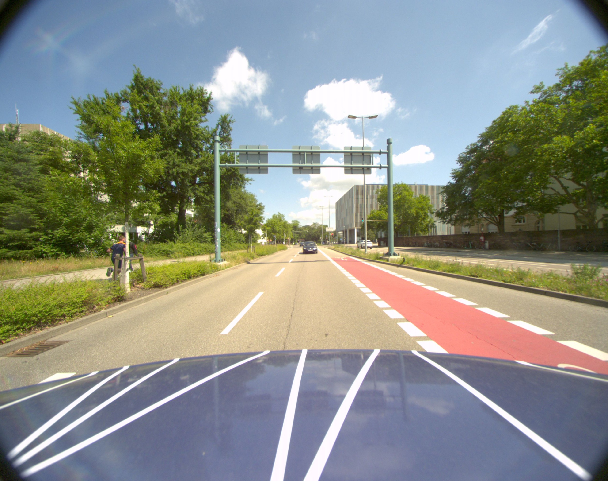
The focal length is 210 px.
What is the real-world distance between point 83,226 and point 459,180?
4049 cm

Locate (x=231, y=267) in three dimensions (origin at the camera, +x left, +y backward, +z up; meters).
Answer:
(4.49, -13.07, -1.48)

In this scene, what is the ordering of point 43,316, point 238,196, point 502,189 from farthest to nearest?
point 238,196
point 502,189
point 43,316

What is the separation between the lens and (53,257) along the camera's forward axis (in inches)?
479

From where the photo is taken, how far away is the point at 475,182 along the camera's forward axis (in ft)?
89.2

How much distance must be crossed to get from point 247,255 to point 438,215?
98.3ft

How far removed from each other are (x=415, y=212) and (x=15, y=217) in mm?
53872

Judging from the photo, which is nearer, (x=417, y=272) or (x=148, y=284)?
(x=148, y=284)

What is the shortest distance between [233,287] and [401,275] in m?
6.90

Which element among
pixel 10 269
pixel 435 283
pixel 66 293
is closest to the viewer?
pixel 66 293

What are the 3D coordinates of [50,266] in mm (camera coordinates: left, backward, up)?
(12395, -10372, -1148)

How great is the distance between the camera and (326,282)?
843 cm

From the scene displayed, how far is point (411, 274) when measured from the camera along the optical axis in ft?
30.5

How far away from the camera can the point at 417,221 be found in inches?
2051

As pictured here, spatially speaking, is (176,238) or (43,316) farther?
(176,238)

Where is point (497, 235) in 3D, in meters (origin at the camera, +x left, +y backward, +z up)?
(-25.41, -28.14, 0.93)

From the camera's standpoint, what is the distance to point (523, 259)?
17601mm

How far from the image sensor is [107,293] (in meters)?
5.25

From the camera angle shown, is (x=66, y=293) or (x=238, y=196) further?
(x=238, y=196)

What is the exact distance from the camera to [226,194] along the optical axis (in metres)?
27.8

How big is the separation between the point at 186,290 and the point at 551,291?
10.8m

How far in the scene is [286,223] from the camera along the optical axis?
7984cm

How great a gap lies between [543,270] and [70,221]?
2568 centimetres
